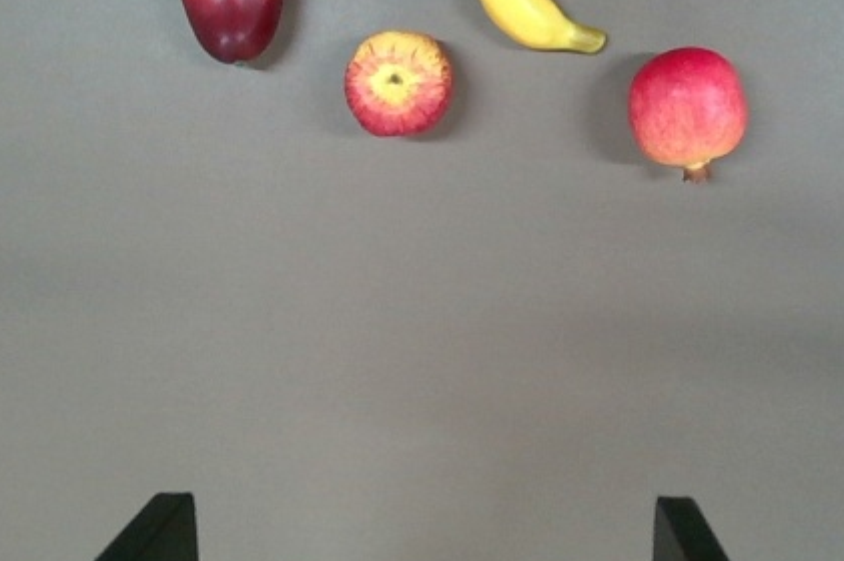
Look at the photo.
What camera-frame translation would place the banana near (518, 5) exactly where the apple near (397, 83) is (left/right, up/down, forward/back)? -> 7.8 centimetres left, then 5.4 centimetres down, then 1.2 centimetres back.
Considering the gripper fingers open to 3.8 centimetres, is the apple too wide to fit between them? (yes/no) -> Yes.
